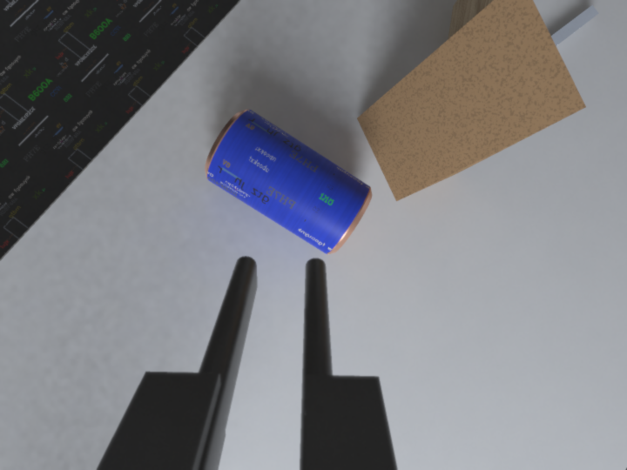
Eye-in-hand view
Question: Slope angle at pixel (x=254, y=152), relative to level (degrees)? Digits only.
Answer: 5

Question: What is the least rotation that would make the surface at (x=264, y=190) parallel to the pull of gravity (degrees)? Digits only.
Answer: 50

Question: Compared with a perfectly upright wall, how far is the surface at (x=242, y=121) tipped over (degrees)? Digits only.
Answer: 66

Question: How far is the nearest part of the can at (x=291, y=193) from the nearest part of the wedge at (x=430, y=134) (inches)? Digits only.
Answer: 1.5

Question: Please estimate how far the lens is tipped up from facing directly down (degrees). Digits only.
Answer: 10

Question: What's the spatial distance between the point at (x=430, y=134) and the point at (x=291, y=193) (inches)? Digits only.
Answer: 4.9

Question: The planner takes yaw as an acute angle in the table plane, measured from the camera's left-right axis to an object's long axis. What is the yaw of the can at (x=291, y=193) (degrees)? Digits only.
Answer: 31

